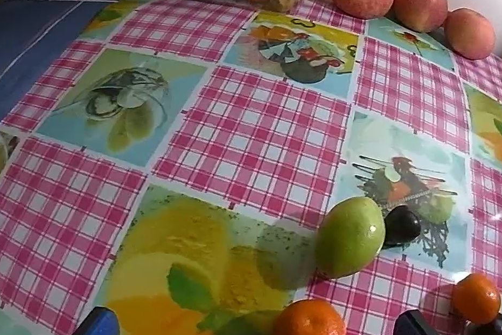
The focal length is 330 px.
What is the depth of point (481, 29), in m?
0.30
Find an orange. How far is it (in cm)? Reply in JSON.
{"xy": [308, 333], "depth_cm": 15.5}
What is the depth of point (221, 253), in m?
0.20
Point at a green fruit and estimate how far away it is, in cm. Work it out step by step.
Pixel: (350, 236)
Opposite edges: (350, 198), (350, 274)
Apparent span = 274 − 198 = 76 px
Actual span ≈ 4.4 cm
Depth = focal length × actual span / apparent span = 330 × 4.4 / 76 = 19.1 cm
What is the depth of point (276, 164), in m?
0.23
